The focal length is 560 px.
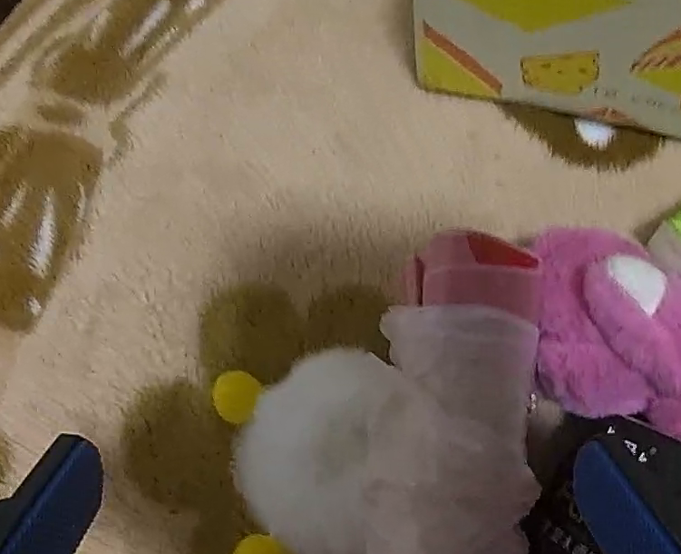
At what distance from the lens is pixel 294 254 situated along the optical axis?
0.193 m

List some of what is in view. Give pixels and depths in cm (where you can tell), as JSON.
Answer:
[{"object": "white pompom toy", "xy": [319, 467]}, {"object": "beige rug", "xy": [185, 193], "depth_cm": 20.6}]

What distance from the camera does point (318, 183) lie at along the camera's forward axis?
0.658ft

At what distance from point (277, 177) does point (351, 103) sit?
41 mm

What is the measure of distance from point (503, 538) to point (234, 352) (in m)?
0.105

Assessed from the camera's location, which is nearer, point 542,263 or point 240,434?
point 542,263

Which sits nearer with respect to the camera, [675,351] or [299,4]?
[675,351]

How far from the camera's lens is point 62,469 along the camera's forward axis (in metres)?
0.087

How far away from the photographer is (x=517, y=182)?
19.3 centimetres

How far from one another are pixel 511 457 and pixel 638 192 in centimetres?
12.3

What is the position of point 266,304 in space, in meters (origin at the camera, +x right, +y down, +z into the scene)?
(-0.025, 0.009, 0.188)

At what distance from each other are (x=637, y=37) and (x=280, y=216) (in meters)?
0.136

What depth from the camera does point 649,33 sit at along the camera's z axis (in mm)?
139

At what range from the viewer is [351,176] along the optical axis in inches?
7.87

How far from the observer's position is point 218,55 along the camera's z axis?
0.735ft

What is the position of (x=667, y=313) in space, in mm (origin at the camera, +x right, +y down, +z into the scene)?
(76, 9, 115)

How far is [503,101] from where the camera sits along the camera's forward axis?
19.9cm

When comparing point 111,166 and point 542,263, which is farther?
point 111,166
